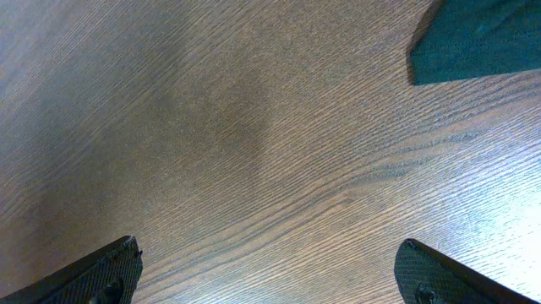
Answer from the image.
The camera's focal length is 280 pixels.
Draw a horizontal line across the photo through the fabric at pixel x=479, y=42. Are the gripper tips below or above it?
below
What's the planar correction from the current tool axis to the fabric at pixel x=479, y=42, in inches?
5.6 right, then 2.4 up
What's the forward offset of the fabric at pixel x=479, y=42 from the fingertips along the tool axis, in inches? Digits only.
4.9
